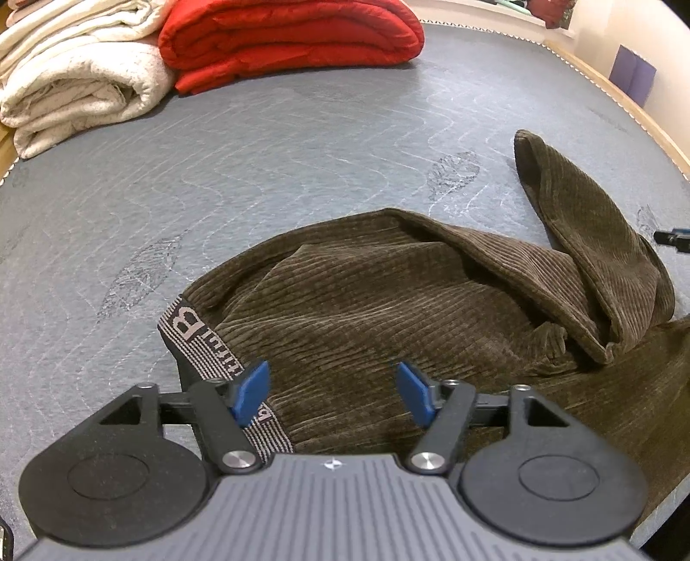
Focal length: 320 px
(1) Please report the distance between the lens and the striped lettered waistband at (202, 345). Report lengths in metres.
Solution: 0.252
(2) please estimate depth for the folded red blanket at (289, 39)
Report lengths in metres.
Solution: 0.483
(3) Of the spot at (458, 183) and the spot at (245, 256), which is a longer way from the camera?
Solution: spot at (458, 183)
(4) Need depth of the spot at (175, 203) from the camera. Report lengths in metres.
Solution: 0.372
